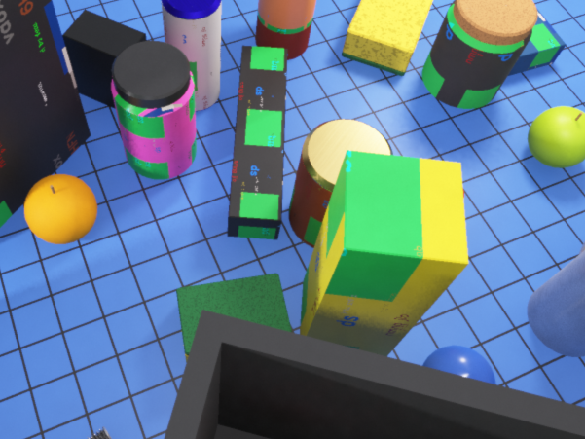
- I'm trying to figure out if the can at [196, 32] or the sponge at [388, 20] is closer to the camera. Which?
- the can
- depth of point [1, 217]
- about 21.4 inches
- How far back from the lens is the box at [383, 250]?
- about 13.8 inches
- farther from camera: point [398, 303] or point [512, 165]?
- point [512, 165]
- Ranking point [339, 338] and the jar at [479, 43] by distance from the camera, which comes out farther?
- the jar at [479, 43]
